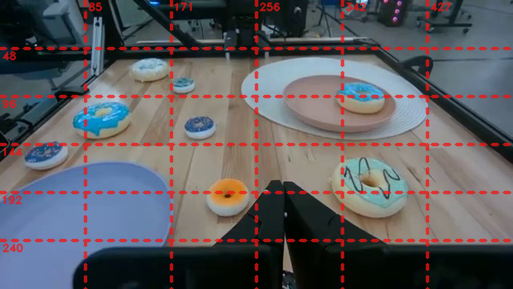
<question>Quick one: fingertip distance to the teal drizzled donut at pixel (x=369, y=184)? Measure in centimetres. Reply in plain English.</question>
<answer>Estimated at 23.2 centimeters.</answer>
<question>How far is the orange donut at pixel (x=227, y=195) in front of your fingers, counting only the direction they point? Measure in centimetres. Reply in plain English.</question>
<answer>16.7 centimeters in the pointing direction.</answer>
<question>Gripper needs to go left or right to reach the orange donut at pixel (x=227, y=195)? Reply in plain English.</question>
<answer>left</answer>
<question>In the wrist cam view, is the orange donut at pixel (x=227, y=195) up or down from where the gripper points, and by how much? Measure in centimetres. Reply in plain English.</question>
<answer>Around 10.3 centimeters down, I think.</answer>
